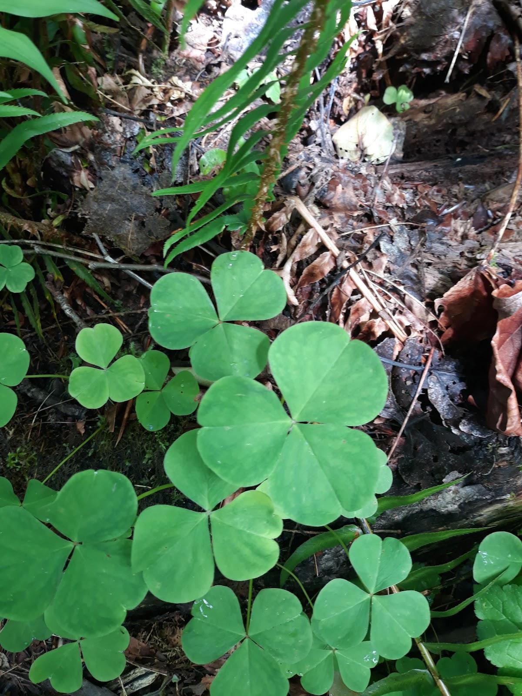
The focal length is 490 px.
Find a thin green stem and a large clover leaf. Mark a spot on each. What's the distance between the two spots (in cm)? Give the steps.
Thin green stem: pixel (74, 452), depth ≈ 16.8 cm
Large clover leaf: pixel (309, 429), depth ≈ 13.2 cm
Offset in the image plane ≈ 7.8 cm
Depth offset = 16.8 − 13.2 = 3.6 cm
Straight-line distance = √(offset in the image plane² + depth offset²) = √(7.8² + 3.6²) = 8.6 cm
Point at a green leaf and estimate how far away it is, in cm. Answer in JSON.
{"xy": [322, 372], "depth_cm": 13.4}
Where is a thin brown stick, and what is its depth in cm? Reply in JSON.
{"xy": [413, 403], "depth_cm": 16.7}
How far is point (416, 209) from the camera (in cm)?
19.9
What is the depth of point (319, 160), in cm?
19.4
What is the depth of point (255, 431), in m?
0.13
